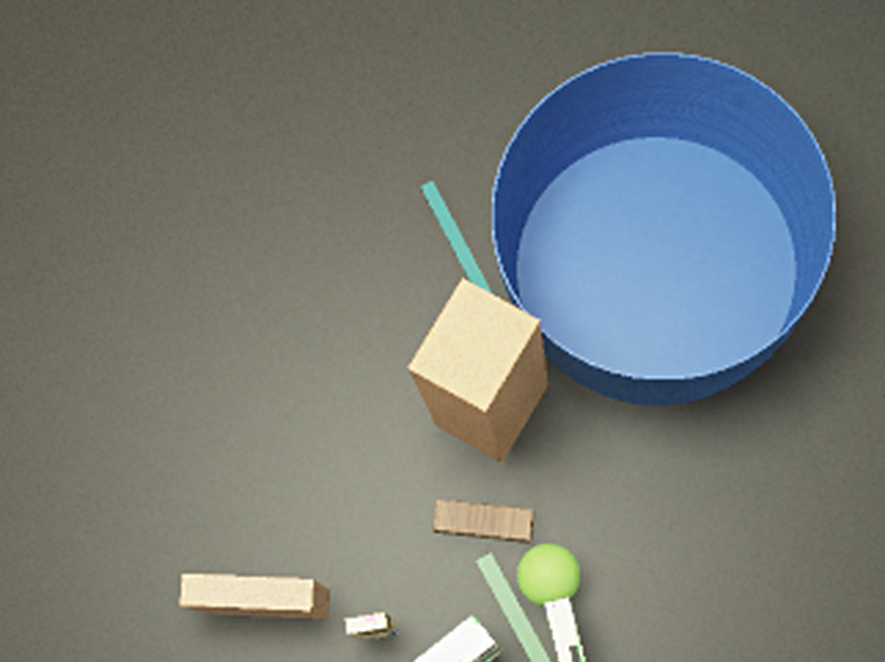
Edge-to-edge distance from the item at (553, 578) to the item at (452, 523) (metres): 0.009
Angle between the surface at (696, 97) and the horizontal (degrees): 86
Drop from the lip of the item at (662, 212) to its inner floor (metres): 0.125
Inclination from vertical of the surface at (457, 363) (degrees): 90
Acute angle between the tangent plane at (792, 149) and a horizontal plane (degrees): 87
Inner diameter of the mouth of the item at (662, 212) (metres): 0.245
